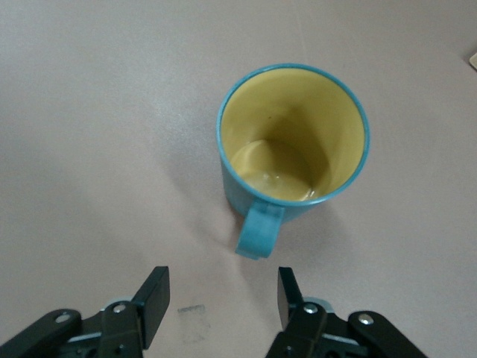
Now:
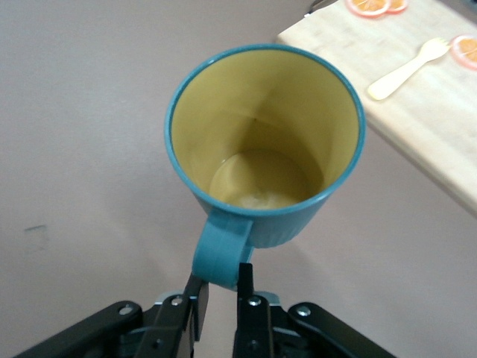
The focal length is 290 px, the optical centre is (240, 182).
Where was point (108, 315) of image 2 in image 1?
on the gripper
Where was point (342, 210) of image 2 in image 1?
out of view
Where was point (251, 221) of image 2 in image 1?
moved
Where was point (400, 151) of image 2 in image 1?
out of view
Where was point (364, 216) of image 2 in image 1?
out of view
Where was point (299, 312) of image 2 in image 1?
on the gripper
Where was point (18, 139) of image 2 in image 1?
[158, 181]
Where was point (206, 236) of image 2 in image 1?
moved
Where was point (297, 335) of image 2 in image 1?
on the gripper
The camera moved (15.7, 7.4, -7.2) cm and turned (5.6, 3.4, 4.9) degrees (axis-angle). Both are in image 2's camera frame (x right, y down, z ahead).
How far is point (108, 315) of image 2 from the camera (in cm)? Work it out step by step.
Match in image 1: it moves with the camera, so can't triangulate
Depth ≈ 10.7 cm
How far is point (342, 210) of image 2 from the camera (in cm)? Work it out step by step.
Match in image 1: out of view, so can't triangulate
Depth ≈ 30.2 cm
